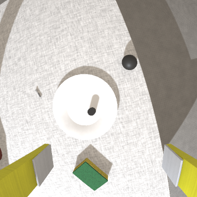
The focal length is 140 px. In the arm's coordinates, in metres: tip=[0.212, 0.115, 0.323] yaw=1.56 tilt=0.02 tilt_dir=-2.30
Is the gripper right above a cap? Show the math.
Cap: pixel (91, 111)
Spot straight below the gripper: (109, 111)
Offset right in the image ≈ -0.046 m
Offset up in the image ≈ 0.004 m
Image right, in the arm's axes = (cos(yaw), sin(yaw)) = (cos(1.56), sin(1.56)) = (0.011, 1.000)
Image up, in the arm's axes = (-sin(yaw), cos(yaw)) = (-1.000, 0.011)
Move = offset right × image right + offset up × image up = -0.046 × (0.011, 1.000) + 0.004 × (-1.000, 0.011) = (-0.005, -0.046) m
New position = tip + move = (0.212, 0.115) + (-0.005, -0.046) = (0.207, 0.069) m
Length of the move = √((-0.005)² + (-0.046)²) = 0.046 m
Lined up (within 0.02 m)? 0.046 ≥ 0.02, so no
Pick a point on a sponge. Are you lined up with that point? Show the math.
Sponge: pixel (90, 174)
Spot straight below the gripper: (109, 111)
Offset right in the image ≈ -0.053 m
Offset up in the image ≈ -0.188 m
Image right, in the arm's axes = (cos(yaw), sin(yaw)) = (cos(1.56), sin(1.56)) = (0.011, 1.000)
Image up, in the arm's axes = (-sin(yaw), cos(yaw)) = (-1.000, 0.011)
Move = offset right × image right + offset up × image up = -0.053 × (0.011, 1.000) + (-0.188) × (-1.000, 0.011) = (0.187, -0.055) m
New position = tip + move = (0.212, 0.115) + (0.187, -0.055) = (0.399, 0.060) m
Length of the move = √(0.187² + (-0.055)²) = 0.195 m
Lined up (within 0.02 m)? 0.195 ≥ 0.02, so no
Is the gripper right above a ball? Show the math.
Ball: pixel (129, 62)
Spot straight below the gripper: (109, 111)
Offset right in the image ≈ 0.053 m
Offset up in the image ≈ 0.133 m
Image right, in the arm's axes = (cos(yaw), sin(yaw)) = (cos(1.56), sin(1.56)) = (0.011, 1.000)
Image up, in the arm's axes = (-sin(yaw), cos(yaw)) = (-1.000, 0.011)
Move = offset right × image right + offset up × image up = 0.053 × (0.011, 1.000) + 0.133 × (-1.000, 0.011) = (-0.132, 0.054) m
New position = tip + move = (0.212, 0.115) + (-0.132, 0.054) = (0.080, 0.169) m
Length of the move = √((-0.132)² + 0.054²) = 0.143 m
Lined up (within 0.02 m)? 0.143 ≥ 0.02, so no
